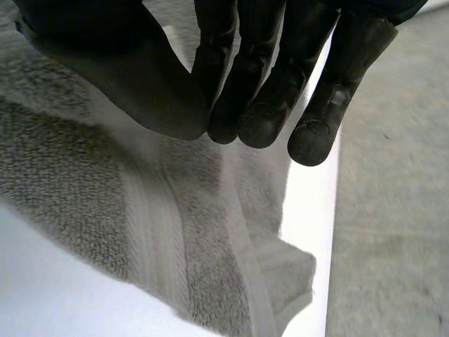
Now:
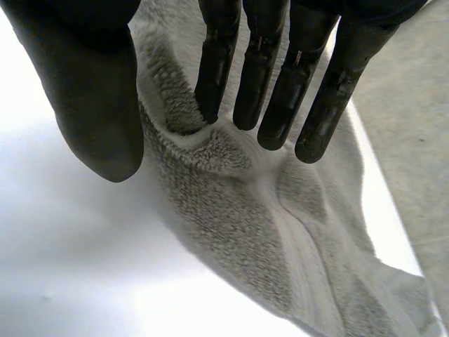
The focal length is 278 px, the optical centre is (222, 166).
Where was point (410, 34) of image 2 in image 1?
[427, 26]
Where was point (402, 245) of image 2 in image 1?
[323, 224]
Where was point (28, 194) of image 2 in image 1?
out of view
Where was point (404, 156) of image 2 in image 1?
[364, 147]
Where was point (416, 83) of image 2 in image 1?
[408, 80]
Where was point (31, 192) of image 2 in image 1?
out of view
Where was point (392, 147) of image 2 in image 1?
[358, 135]
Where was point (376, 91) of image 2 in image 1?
[369, 76]
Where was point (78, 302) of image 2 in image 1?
out of view
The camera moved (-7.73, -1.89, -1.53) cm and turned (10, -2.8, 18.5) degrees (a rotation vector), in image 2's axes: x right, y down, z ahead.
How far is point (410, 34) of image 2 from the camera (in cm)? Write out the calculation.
In image 1: (427, 26)
Lens distortion: small
With the camera's turn undone = (427, 26) rotated by (-10, 2.8, -18.5) degrees = (384, 23)
Parallax in x = 384 - 410 = -26 px
Pixels from centre = 384 - 222 = 162 px
Depth = (focal length * move right - pixels from centre * move ahead) / parallax = (278 * (-7.73) - 162 * (-1.53)) / (-26) = (-2148.94 - (-247.86)) / (-26) = -1901.08 / (-26) = 73.1 cm
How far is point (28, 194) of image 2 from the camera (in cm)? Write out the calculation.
In image 1: out of view, so can't triangulate
Estimated depth ~ 17.1 cm
